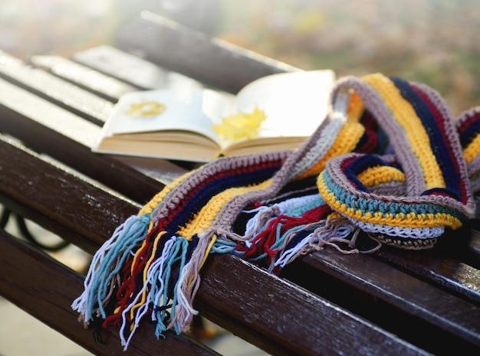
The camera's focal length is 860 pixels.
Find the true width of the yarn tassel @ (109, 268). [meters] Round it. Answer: ~0.03 meters.
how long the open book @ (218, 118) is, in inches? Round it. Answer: ~10 inches.
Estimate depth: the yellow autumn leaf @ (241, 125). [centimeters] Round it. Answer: ~95 centimeters.
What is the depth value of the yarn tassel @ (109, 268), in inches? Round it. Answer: ~31 inches.
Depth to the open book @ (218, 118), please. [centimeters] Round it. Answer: ~99 centimeters.
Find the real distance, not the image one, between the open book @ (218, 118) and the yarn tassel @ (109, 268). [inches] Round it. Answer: ~10 inches.
